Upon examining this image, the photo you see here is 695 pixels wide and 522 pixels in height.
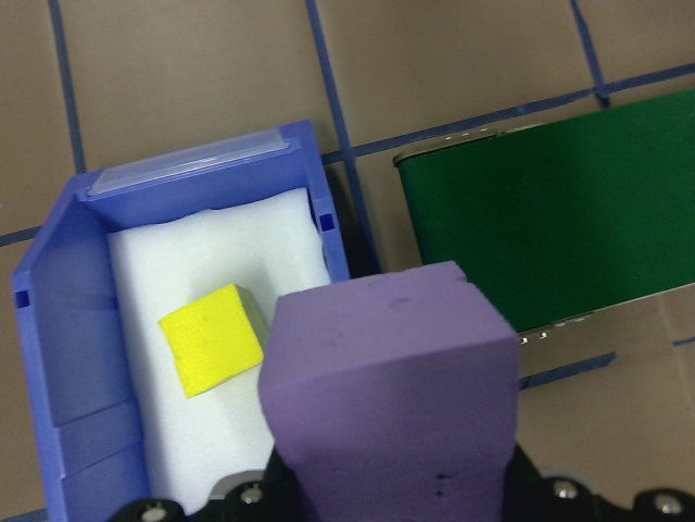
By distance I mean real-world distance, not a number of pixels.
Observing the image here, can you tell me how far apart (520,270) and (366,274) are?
0.13 metres

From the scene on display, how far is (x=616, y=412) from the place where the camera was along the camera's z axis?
0.42 m

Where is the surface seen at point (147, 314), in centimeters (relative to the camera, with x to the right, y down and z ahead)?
(-16.5, 4.3, 40.5)

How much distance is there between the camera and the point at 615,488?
0.41 metres

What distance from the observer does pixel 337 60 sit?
456mm

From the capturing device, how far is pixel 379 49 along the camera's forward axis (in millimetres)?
455

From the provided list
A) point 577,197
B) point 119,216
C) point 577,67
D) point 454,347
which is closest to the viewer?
point 454,347

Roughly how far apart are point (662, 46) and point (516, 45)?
5.08 inches

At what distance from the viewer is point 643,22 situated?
448 mm

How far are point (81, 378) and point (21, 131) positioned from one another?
0.26 m

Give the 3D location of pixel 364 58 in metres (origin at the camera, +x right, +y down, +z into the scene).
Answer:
(0.011, -0.184, 0.455)

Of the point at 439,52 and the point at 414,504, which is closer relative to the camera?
the point at 414,504

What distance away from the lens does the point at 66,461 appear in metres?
0.30

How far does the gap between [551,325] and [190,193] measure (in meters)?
0.29

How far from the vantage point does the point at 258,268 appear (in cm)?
40.9

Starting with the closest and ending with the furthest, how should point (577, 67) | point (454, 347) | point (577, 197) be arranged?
point (454, 347)
point (577, 197)
point (577, 67)

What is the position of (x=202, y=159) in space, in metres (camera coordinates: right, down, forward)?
(-0.114, -0.078, 0.384)

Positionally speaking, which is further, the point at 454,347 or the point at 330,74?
the point at 330,74

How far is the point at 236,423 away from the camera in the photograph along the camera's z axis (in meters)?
0.39

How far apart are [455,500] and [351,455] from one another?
30 mm

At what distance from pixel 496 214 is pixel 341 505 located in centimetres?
28.5

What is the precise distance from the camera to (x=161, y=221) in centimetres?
41.7
